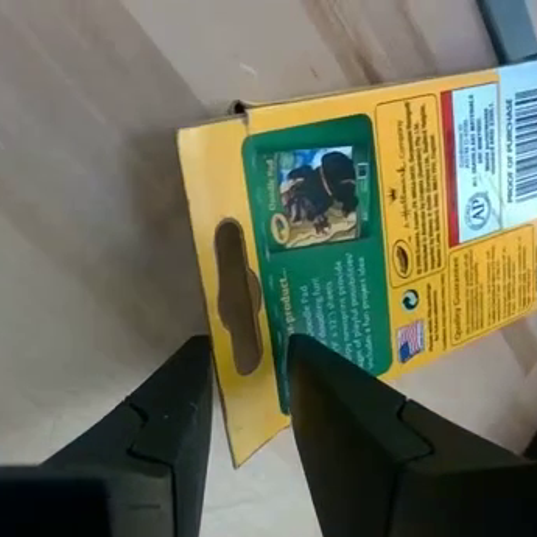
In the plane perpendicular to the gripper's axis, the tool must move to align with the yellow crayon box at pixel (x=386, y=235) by 27 mm to the right and 25 mm up.
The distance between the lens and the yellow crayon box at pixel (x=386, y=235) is 112 mm.
